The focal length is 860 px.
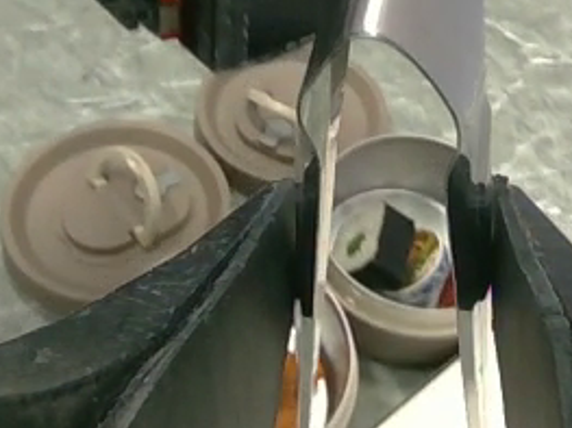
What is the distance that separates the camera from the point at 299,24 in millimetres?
303

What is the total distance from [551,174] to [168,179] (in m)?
0.236

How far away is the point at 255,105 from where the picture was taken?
514 millimetres

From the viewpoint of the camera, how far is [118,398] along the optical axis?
7.2 cm

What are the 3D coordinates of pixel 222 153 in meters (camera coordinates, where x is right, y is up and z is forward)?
(-0.034, 0.035, 0.494)

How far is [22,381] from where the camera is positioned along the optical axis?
0.230ft

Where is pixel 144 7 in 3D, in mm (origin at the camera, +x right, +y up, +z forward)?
(-47, 70, 290)

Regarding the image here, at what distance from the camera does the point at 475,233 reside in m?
0.133

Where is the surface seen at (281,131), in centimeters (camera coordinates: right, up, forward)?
(-0.2, 4.9, 50.3)

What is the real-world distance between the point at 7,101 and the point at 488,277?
0.439 meters

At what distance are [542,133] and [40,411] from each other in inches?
20.83

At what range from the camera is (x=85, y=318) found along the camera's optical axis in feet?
0.311

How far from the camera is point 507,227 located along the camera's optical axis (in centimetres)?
11.8

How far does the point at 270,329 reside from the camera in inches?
5.00

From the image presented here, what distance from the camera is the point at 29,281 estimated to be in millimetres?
443

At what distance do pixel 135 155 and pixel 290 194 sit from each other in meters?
0.319
